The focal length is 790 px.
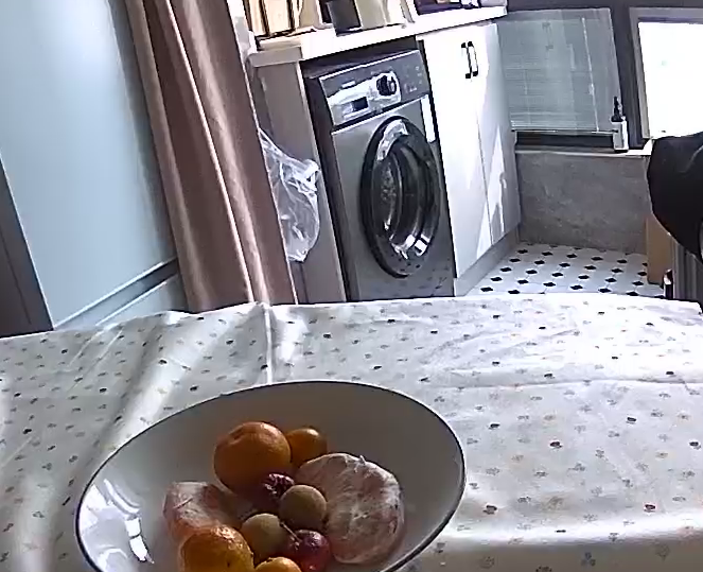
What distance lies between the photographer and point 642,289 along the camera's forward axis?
97.10 inches

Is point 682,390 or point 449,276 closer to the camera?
point 682,390

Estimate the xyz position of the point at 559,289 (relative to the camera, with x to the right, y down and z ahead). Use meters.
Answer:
(0.684, -0.008, 2.550)

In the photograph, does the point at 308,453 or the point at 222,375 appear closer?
the point at 308,453

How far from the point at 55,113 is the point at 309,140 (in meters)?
0.706

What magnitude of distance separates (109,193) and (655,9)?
7.013 feet

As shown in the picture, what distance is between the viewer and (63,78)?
1230 millimetres

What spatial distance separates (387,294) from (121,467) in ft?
5.602

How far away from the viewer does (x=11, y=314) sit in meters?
1.227

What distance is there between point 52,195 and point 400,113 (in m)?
1.165

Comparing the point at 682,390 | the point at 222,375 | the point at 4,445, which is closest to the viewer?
the point at 682,390

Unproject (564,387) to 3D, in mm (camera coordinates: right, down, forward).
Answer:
(145, 63, 520)

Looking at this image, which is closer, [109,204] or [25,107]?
[25,107]

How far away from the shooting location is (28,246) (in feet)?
3.839

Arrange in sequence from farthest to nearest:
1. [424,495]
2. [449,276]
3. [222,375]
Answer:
[449,276] → [222,375] → [424,495]

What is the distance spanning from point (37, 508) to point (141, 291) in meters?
0.963

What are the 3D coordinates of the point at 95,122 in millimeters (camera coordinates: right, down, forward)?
(-424, -292, 1297)

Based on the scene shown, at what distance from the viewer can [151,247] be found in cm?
141.8

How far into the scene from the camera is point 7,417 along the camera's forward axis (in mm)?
589

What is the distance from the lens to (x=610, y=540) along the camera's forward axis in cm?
36.0

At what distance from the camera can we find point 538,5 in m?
2.806

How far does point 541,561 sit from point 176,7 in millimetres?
1258

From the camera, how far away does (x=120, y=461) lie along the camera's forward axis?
43.8 cm
